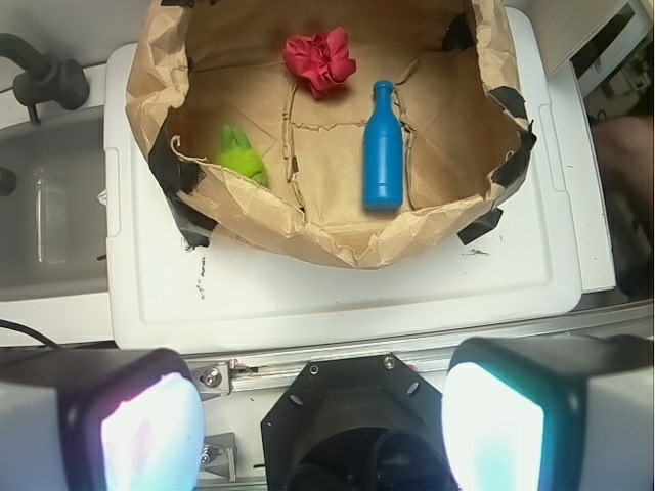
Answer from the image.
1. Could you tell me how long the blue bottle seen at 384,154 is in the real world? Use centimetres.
11.3 centimetres.
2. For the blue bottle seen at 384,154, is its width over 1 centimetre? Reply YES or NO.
YES.
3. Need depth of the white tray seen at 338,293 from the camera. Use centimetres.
29.0 centimetres.
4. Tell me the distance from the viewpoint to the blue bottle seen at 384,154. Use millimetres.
271 millimetres.
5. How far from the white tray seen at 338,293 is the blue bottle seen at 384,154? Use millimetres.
120 millimetres.
